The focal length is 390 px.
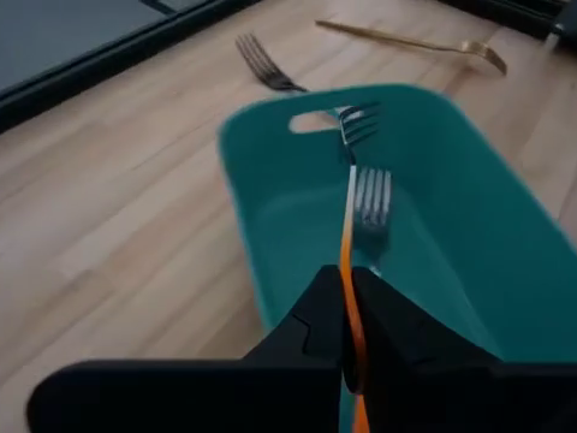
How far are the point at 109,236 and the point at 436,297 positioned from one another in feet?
0.710

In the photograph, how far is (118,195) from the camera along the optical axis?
0.937 feet

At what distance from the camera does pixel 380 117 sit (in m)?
0.269

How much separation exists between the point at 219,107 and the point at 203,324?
0.652 feet

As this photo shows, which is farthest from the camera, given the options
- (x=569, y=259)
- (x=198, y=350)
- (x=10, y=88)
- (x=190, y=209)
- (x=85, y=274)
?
(x=10, y=88)

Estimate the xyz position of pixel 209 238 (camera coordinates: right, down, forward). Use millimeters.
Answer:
(-52, 15, 265)

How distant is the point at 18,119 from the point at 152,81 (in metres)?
0.111

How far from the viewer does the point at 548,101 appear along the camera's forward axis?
36.9cm

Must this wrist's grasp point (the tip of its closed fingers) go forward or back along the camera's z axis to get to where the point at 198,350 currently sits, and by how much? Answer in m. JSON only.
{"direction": "forward", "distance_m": 0.112}

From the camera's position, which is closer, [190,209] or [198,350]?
[198,350]

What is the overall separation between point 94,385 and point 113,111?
1.147 feet

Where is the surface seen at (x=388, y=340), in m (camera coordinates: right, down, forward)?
(0.017, 0.022, 0.066)

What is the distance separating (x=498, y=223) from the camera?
214mm

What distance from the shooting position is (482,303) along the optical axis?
8.93 inches

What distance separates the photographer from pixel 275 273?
244mm

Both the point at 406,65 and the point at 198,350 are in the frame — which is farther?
the point at 406,65

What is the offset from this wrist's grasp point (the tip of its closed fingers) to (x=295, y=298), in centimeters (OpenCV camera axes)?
(-1.3, 3.0, 12.6)

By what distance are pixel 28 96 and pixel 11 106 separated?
0.56 inches

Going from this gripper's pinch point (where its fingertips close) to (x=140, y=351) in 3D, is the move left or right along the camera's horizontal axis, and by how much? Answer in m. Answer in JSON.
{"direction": "left", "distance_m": 0.099}

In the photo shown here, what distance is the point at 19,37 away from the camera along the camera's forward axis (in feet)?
6.309

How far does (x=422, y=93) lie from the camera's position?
0.825ft

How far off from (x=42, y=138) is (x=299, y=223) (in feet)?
0.714

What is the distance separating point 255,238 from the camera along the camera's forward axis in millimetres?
256

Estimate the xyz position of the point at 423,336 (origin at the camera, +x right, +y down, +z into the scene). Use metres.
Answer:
(0.023, 0.020, 0.064)

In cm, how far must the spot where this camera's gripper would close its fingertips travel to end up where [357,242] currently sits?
15.6

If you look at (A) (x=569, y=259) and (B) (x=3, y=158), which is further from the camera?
(B) (x=3, y=158)

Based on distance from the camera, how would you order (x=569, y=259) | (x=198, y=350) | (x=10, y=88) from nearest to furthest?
1. (x=569, y=259)
2. (x=198, y=350)
3. (x=10, y=88)
